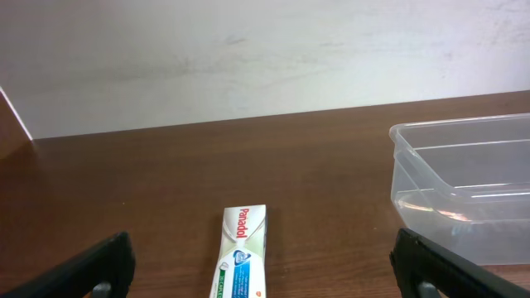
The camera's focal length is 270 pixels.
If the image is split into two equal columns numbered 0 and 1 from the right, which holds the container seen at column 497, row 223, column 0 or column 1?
column 0
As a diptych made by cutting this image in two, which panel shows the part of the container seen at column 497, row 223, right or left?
right
